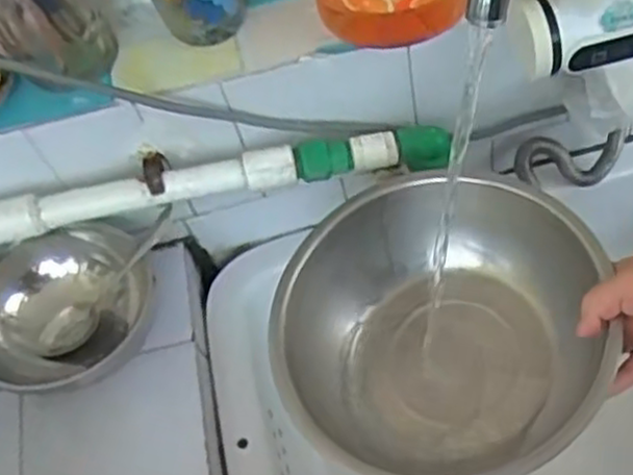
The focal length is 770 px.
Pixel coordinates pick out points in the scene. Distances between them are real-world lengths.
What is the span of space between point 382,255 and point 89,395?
266mm

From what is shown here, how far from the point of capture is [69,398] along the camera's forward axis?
0.657 metres

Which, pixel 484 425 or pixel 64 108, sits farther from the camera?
pixel 64 108

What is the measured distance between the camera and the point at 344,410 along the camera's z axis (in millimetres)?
546

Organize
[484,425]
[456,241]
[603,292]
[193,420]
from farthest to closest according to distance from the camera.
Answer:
[193,420]
[456,241]
[484,425]
[603,292]

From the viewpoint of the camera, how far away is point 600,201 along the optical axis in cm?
78.1

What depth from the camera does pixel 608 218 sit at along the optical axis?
2.631 feet

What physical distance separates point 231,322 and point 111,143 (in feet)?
0.692

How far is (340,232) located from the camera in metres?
0.592

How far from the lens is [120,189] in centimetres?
66.4

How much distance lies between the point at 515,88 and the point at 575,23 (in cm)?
11.2

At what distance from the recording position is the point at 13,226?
25.84 inches

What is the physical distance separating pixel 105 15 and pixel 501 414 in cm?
43.8

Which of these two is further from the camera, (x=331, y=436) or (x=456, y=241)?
(x=456, y=241)

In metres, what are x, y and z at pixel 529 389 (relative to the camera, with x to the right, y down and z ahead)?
(0.156, 0.111, 0.548)

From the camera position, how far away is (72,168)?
0.676 m

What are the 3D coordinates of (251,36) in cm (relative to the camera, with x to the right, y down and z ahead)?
(-4.9, -16.1, 64.5)

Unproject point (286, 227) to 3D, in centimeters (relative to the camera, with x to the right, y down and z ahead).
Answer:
(-2.7, -0.9, 79.0)

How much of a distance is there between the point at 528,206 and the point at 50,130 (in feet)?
1.221

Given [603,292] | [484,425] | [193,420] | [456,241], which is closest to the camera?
[603,292]

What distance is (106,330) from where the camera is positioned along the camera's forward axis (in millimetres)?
741

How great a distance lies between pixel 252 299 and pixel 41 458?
0.758 ft

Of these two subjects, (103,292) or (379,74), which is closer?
(379,74)
